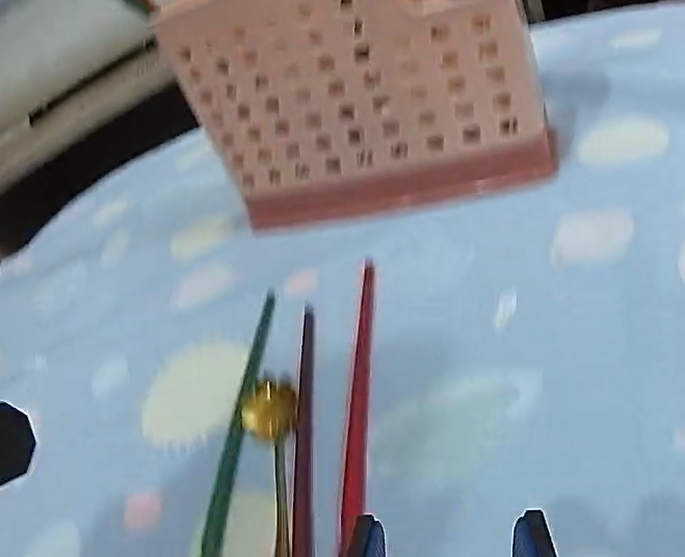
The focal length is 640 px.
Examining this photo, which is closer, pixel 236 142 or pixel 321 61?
pixel 321 61

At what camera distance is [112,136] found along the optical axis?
2.291ft

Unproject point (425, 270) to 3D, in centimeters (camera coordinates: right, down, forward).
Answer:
(3.8, -0.4, 29.7)

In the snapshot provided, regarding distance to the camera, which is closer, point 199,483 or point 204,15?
point 199,483

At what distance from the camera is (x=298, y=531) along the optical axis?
8.30 inches

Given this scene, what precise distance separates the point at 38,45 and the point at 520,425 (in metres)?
0.723

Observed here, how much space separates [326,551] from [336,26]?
0.749 ft

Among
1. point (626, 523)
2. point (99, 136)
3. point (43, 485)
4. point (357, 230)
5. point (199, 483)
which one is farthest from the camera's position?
point (99, 136)

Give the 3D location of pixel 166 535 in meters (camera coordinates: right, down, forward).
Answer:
(-0.072, 0.098, 0.235)

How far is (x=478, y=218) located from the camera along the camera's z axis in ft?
1.028

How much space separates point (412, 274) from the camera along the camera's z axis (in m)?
0.298

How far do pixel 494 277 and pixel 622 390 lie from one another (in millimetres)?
86

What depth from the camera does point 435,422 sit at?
0.225m

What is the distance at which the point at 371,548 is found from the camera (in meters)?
0.107

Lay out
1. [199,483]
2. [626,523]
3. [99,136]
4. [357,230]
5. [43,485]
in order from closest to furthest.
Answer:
[626,523] → [199,483] → [43,485] → [357,230] → [99,136]

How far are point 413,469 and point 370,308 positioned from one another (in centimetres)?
9.3

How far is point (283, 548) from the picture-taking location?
20.9 centimetres

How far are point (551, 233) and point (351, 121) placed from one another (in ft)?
0.380

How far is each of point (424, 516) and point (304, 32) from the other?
225 mm

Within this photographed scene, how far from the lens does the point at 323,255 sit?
13.41 inches

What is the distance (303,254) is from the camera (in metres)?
0.350

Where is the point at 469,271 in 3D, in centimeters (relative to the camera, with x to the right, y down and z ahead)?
(5.6, -0.3, 28.5)

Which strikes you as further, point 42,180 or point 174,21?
point 42,180
